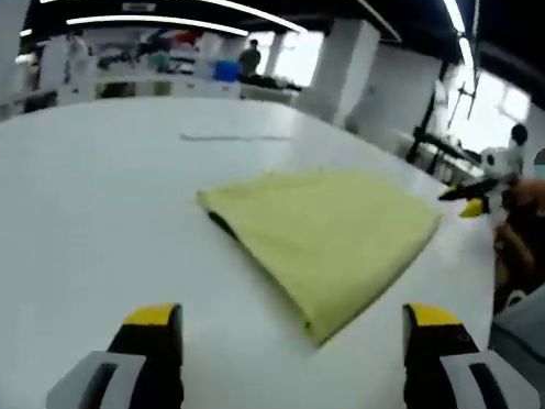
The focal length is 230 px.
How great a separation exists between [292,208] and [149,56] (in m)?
6.253

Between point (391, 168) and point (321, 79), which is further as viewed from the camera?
point (321, 79)

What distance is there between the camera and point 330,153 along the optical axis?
22.15 inches

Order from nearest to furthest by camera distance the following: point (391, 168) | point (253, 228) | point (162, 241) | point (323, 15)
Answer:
point (162, 241) < point (253, 228) < point (391, 168) < point (323, 15)

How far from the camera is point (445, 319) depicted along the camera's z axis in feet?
0.257

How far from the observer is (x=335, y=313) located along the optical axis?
6.34 inches

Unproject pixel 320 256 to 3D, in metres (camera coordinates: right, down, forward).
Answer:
(0.045, 0.050, 0.215)

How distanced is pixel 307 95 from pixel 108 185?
8.829 feet

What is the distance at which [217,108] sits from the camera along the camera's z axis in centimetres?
76.3

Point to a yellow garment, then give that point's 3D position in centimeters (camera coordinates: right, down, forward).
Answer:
(330, 240), at (6.1, 3.8, 24.1)

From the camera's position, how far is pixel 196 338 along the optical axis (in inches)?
4.94

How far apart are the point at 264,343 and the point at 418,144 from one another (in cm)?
110.4

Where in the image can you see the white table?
[62, 203]

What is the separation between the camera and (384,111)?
13.586ft

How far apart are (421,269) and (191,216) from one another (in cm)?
26.9

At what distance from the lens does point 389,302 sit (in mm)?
181

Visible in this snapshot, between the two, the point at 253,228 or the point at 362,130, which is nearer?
the point at 253,228

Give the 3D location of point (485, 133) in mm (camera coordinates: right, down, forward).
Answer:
(3645, -1274, 2637)

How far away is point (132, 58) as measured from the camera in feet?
13.775
